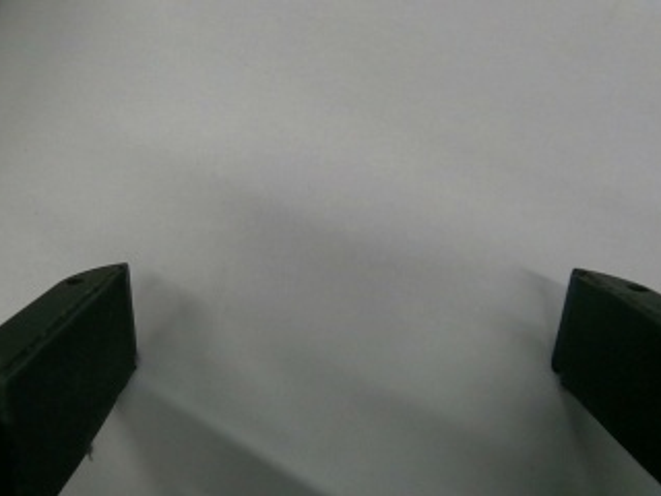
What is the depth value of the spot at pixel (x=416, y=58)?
5.7 inches
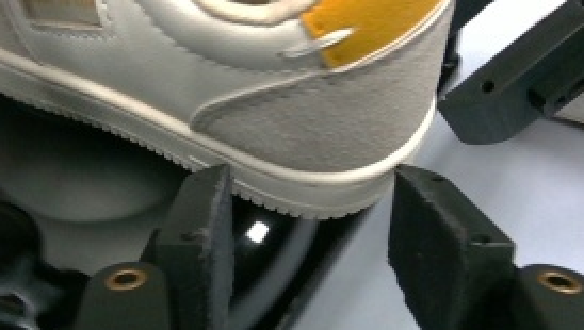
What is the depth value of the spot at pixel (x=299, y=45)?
4.0 inches
